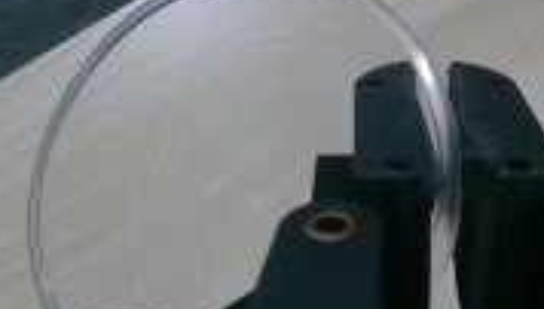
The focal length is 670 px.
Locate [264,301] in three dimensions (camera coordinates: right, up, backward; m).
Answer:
(0.000, -0.013, -0.064)

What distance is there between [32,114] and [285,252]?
29.2 centimetres

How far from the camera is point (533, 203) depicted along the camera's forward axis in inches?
3.05

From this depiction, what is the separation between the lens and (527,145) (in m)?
0.083

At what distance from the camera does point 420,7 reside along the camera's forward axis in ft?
0.984

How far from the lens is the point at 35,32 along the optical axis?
132.2 centimetres

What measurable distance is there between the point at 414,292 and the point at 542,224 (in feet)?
0.059

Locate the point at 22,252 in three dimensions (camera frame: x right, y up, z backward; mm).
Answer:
(-102, -40, -304)

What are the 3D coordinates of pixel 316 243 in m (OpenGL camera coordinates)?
(0.005, -0.009, -0.071)

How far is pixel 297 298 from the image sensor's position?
0.209 feet

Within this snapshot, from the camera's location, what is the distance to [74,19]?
130.4cm

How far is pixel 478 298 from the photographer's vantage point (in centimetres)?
8.5

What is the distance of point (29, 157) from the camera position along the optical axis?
32.6 centimetres

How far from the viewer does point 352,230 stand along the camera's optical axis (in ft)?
0.240
